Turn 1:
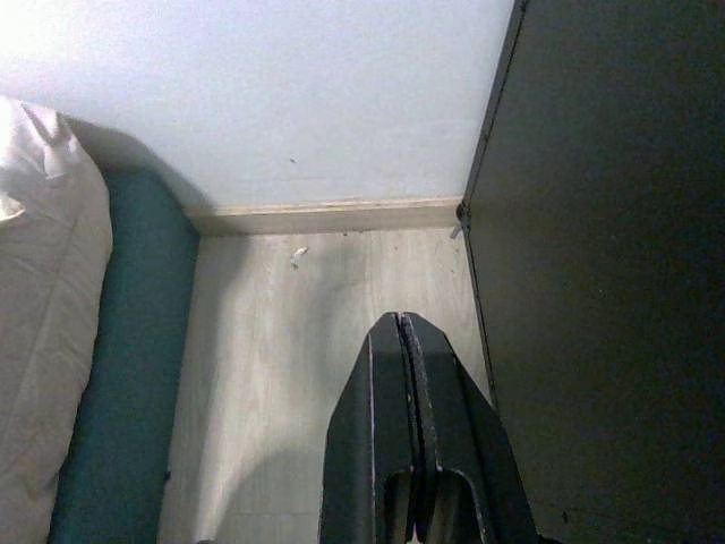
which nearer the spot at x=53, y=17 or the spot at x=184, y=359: the spot at x=53, y=17
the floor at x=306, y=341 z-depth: 777 mm
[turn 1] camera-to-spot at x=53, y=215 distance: 488 mm
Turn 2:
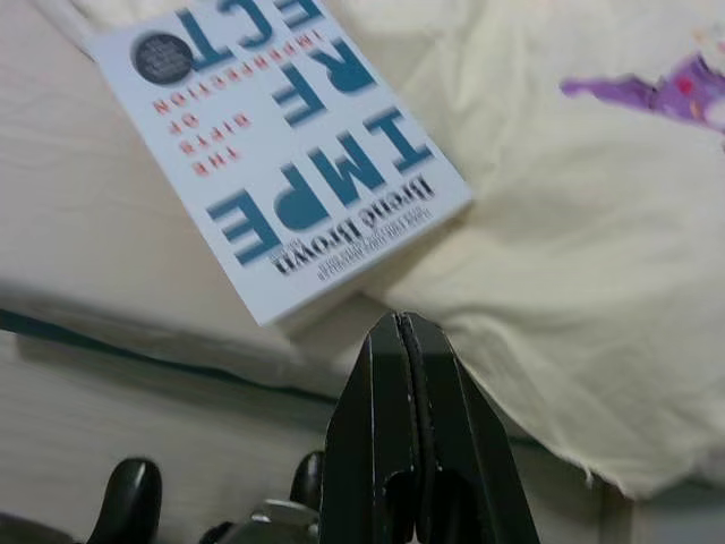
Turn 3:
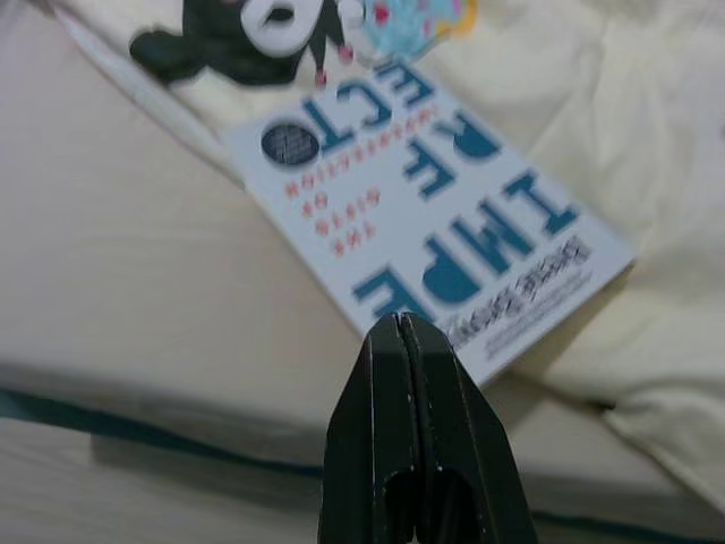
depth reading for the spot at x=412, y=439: 69 mm
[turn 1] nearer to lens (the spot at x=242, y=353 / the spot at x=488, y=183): the spot at x=488, y=183
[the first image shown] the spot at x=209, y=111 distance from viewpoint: 596 mm
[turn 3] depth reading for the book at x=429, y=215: 252 mm
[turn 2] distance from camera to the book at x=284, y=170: 254 mm
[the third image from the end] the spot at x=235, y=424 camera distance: 724 mm
